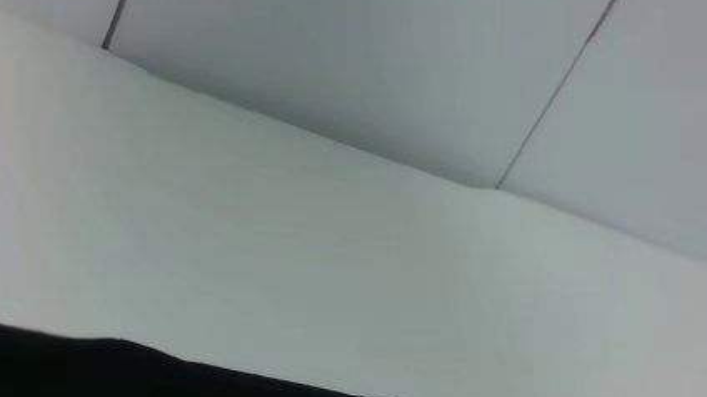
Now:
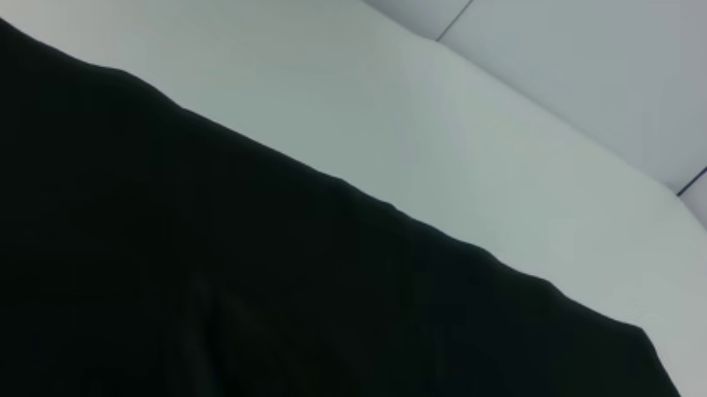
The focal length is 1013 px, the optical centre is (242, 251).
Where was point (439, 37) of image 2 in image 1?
[497, 184]
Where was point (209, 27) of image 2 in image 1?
[223, 247]
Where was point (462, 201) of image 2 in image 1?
[535, 379]
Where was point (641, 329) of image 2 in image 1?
out of view
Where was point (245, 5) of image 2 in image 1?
[266, 209]
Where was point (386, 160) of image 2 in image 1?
[438, 353]
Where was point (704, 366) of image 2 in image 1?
out of view
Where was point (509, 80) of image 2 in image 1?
[582, 211]
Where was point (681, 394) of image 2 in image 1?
out of view
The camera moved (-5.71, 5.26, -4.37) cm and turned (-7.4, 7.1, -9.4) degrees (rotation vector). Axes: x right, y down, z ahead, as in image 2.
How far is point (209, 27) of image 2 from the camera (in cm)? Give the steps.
Match in image 1: (223, 247)
Lens distortion: small
With the camera's turn undone = (223, 247) rotated by (7.4, -7.1, 9.4) degrees = (108, 102)
Shift in x = 108 − 209 = -101 px
Pixels from centre = 108 − 242 = -134 px
Depth = (focal length × move right − pixels from centre × move ahead) / shift = (1013 × (-5.71) − (-134) × (-4.37)) / (-101) = (-5784.23 − 585.58) / (-101) = -6369.81 / (-101) = 63.1 cm
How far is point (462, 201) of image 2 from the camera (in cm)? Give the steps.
Match in image 1: (535, 379)
Lens distortion: small
With the camera's turn undone = (535, 379) rotated by (7.4, -7.1, 9.4) degrees = (388, 281)
Shift in y = 281 − 201 = 80 px
Pixels from centre = 281 − 251 = 30 px
Depth = (focal length × move down − pixels from centre × move ahead) / shift = (1013 × 5.26 − 30 × (-4.37)) / 80 = (5328.38 − (-131.1)) / 80 = 5459.48 / 80 = 68.2 cm
